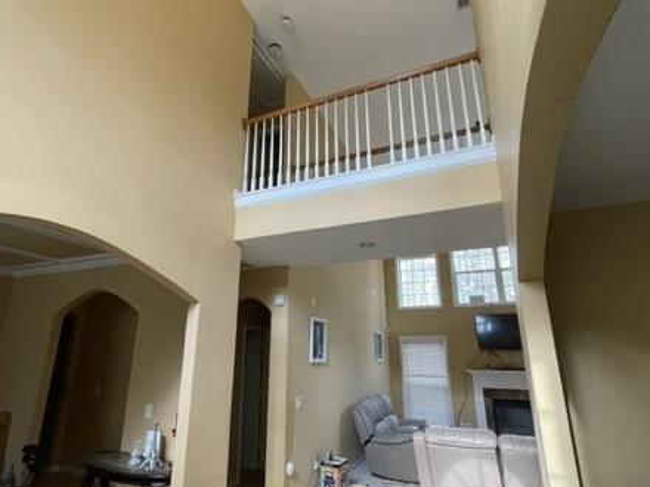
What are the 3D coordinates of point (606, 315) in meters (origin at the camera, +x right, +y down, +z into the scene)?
(1.84, 0.47, 2.76)

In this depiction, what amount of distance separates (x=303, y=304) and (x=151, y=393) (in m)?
1.92

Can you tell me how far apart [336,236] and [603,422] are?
89.1 inches

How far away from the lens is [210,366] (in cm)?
312

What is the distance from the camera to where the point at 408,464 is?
5347mm

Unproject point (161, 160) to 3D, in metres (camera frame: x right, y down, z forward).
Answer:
(-1.28, -0.65, 2.94)

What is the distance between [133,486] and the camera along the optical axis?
3148 mm

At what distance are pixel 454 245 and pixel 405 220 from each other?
85 centimetres

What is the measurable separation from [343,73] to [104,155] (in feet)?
13.1

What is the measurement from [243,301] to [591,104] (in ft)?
14.8

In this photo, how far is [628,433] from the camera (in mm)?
2598

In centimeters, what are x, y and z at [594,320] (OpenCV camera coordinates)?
(178, 51, 278)

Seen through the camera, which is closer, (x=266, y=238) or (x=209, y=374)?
(x=209, y=374)

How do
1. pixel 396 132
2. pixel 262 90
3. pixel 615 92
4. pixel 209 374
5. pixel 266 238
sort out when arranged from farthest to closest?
pixel 396 132 → pixel 262 90 → pixel 266 238 → pixel 209 374 → pixel 615 92

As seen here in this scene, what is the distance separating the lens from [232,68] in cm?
408

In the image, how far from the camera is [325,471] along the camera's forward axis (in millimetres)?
4619

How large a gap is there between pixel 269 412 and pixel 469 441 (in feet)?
6.40

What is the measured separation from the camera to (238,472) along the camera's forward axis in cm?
520

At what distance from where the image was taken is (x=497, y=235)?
356 cm

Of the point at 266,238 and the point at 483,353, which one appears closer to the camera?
the point at 266,238

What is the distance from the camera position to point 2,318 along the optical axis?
464 cm

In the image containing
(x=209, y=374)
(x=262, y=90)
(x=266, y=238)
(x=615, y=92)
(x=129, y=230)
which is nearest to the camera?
(x=615, y=92)

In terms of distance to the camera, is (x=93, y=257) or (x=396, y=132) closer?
(x=93, y=257)
